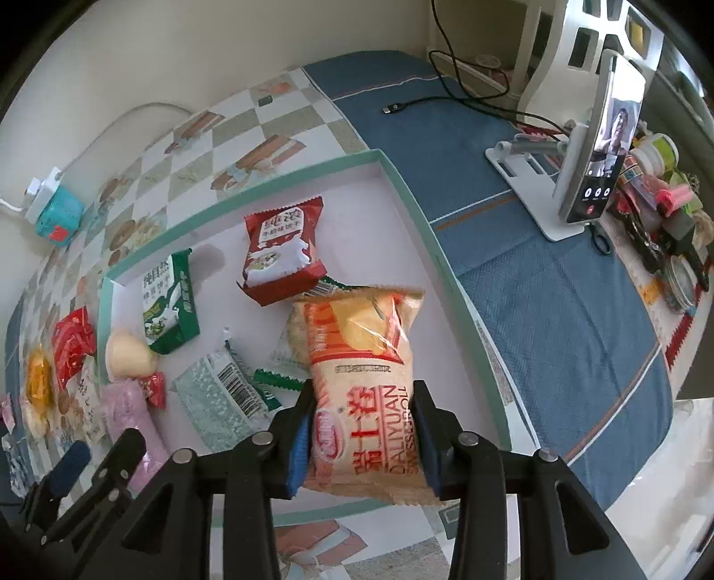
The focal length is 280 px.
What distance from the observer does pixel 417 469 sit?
3.28 inches

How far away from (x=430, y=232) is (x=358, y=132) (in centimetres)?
16.1

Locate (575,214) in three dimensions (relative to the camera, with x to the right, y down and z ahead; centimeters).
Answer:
(17.9, -8.4, 16.6)

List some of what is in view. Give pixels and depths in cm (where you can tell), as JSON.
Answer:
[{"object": "teal-rimmed white tray", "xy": [402, 188], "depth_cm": 17.8}, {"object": "cable", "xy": [451, 94]}, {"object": "orange swiss roll pack", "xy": [364, 393], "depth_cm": 9.2}, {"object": "white stand", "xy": [570, 169], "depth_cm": 13.6}]

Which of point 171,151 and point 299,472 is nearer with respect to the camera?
point 299,472

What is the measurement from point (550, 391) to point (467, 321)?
89 mm

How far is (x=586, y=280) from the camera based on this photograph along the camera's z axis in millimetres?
176

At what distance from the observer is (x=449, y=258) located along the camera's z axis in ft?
0.620

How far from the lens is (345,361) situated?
3.80 inches

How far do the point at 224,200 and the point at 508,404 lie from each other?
25.7 cm

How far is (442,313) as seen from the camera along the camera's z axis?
17.4cm

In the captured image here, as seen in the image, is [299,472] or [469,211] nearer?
[299,472]

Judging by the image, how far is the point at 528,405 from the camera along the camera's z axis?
0.509 ft

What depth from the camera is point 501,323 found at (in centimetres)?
17.3

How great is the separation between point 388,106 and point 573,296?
269 millimetres

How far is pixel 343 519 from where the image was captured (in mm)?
143

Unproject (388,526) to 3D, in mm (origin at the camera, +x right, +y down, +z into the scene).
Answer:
(17, 137, 138)
